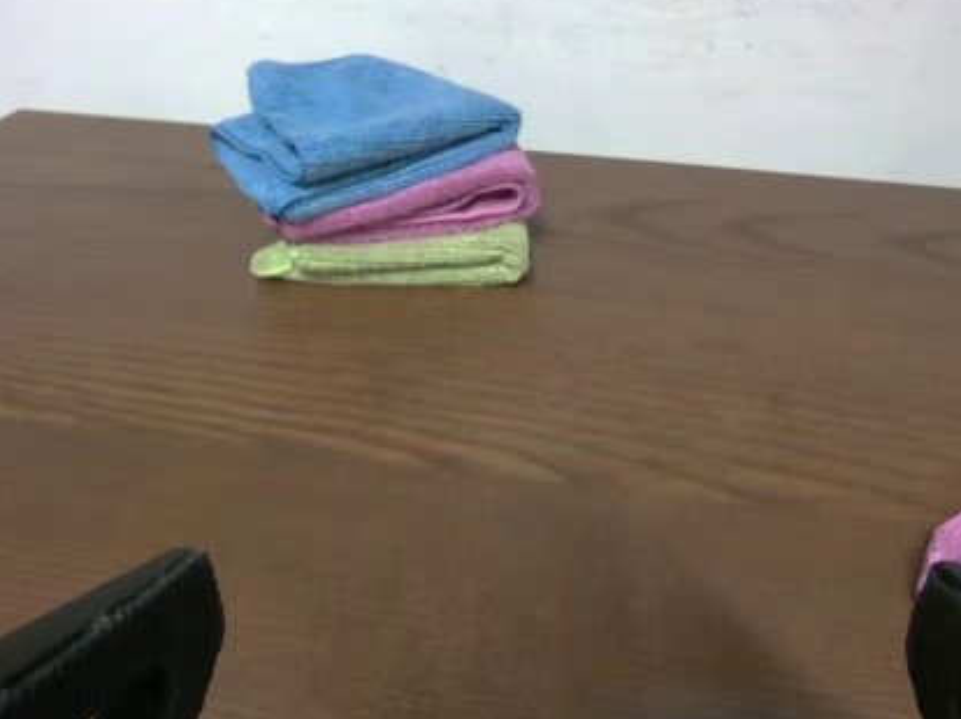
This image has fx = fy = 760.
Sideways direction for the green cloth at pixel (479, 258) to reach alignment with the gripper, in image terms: right.
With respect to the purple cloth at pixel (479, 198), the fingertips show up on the right side of the frame.
